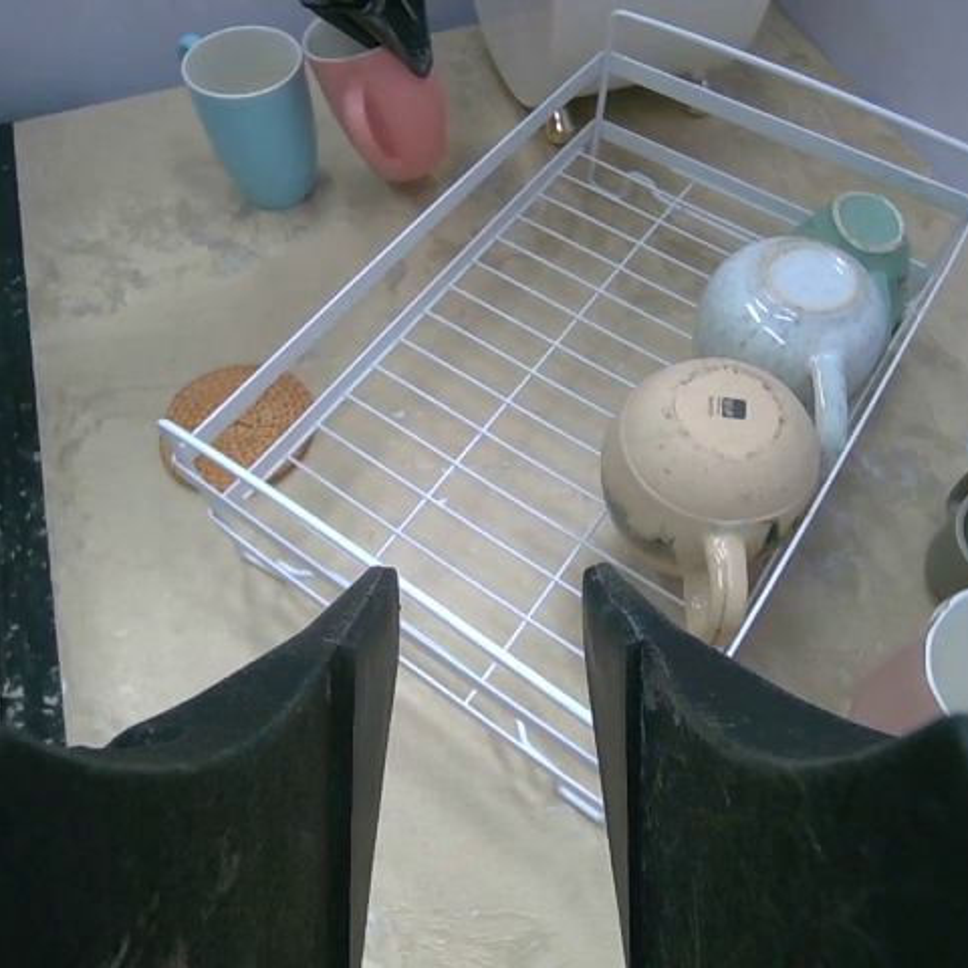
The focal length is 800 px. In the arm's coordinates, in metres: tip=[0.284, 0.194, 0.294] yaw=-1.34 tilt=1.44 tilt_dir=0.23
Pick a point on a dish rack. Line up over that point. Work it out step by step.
Dish rack: at (470, 388)
Going straight down, the gripper lands at: (498, 821)
Offset right in the image ≈ -0.018 m
Offset up in the image ≈ 0.268 m
Image right, in the arm's axes = (cos(yaw), sin(yaw)) = (cos(-1.34), sin(-1.34)) = (0.229, -0.973)
Image up, in the arm's axes = (-sin(yaw), cos(yaw)) = (0.973, 0.229)
Move = offset right × image right + offset up × image up = -0.018 × (0.229, -0.973) + 0.268 × (0.973, 0.229) = (0.257, 0.079) m
New position = tip + move = (0.284, 0.194) + (0.257, 0.079) = (0.541, 0.273) m
Distance to move = √(0.257² + 0.079²) = 0.269 m
Already lined up (within 0.02 m)? 0.269 ≥ 0.02, so no
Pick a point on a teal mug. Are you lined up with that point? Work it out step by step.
Teal mug: at (860, 222)
Going straight down, the gripper lands at: (498, 821)
Offset right in the image ≈ 0.210 m
Offset up in the image ≈ 0.304 m
Image right, in the arm's axes = (cos(yaw), sin(yaw)) = (cos(-1.34), sin(-1.34)) = (0.229, -0.973)
Image up, in the arm's axes = (-sin(yaw), cos(yaw)) = (0.973, 0.229)
Move = offset right × image right + offset up × image up = 0.210 × (0.229, -0.973) + 0.304 × (0.973, 0.229) = (0.344, -0.135) m
New position = tip + move = (0.284, 0.194) + (0.344, -0.135) = (0.628, 0.059) m
Distance to move = √(0.344² + (-0.135)²) = 0.370 m
Lined up (within 0.02 m)? 0.370 ≥ 0.02, so no
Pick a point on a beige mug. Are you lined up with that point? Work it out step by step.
Beige mug: at (712, 452)
Going straight down, the gripper lands at: (498, 821)
Offset right in the image ≈ 0.093 m
Offset up in the image ≈ 0.127 m
Image right, in the arm's axes = (cos(yaw), sin(yaw)) = (cos(-1.34), sin(-1.34)) = (0.229, -0.973)
Image up, in the arm's axes = (-sin(yaw), cos(yaw)) = (0.973, 0.229)
Move = offset right × image right + offset up × image up = 0.093 × (0.229, -0.973) + 0.127 × (0.973, 0.229) = (0.145, -0.061) m
New position = tip + move = (0.284, 0.194) + (0.145, -0.061) = (0.429, 0.133) m
Distance to move = √(0.145² + (-0.061)²) = 0.157 m
Lined up (within 0.02 m)? 0.157 ≥ 0.02, so no
